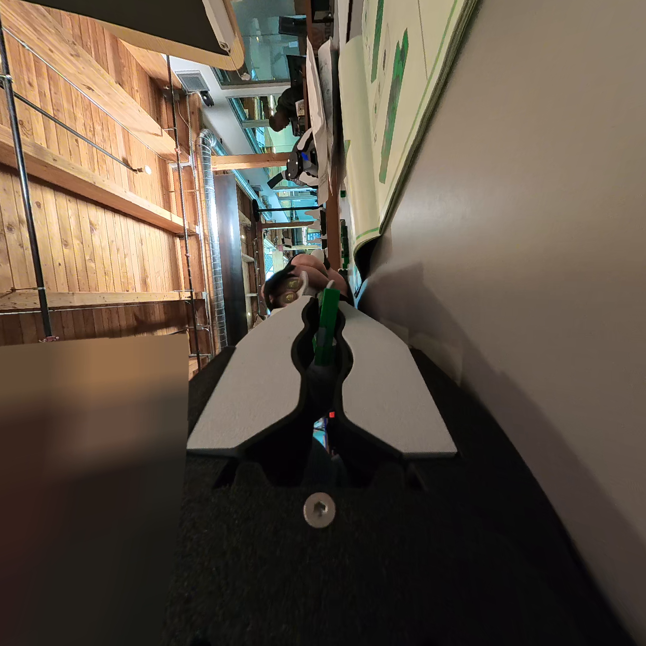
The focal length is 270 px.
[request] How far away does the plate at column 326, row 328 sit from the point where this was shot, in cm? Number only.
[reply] 11.6
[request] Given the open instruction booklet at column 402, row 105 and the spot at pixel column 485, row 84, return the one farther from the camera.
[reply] open instruction booklet at column 402, row 105
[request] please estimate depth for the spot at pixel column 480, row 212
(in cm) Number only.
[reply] 7.5
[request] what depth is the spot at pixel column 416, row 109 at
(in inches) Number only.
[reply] 4.4
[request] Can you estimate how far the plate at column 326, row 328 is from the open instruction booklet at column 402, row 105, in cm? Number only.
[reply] 11.2
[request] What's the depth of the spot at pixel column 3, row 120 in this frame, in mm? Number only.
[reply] 2378
